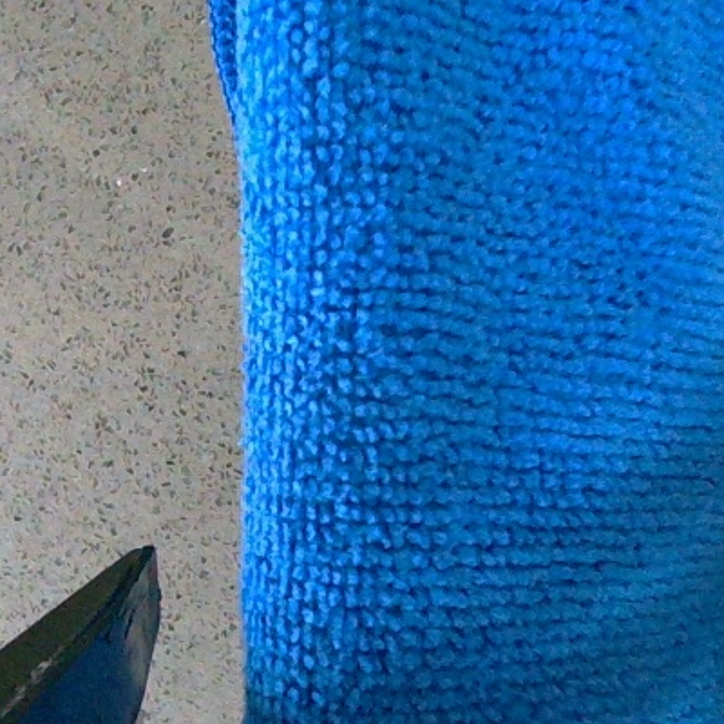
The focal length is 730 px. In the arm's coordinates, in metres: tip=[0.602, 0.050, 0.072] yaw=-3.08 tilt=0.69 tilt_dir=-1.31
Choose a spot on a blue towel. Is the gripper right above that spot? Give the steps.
Blue towel: pixel (552, 212)
Spot straight below the gripper: (441, 578)
Error right in the image ≈ 0.014 m
Error up in the image ≈ 0.041 m
Image right, in the arm's axes = (cos(yaw), sin(yaw)) = (cos(-3.08), sin(-3.08)) = (-0.998, -0.062)
Image up, in the arm's axes = (-sin(yaw), cos(yaw)) = (0.062, -0.998)
Move = error right × image right + error up × image up = 0.014 × (-0.998, -0.062) + 0.041 × (0.062, -0.998) = (-0.011, -0.042) m
Goal = tip + move = (0.602, 0.050) + (-0.011, -0.042) = (0.591, 0.008) m
Distance to move = √((-0.011)² + (-0.042)²) = 0.043 m
Lined up (within 0.02 m)? 0.043 ≥ 0.02, so no
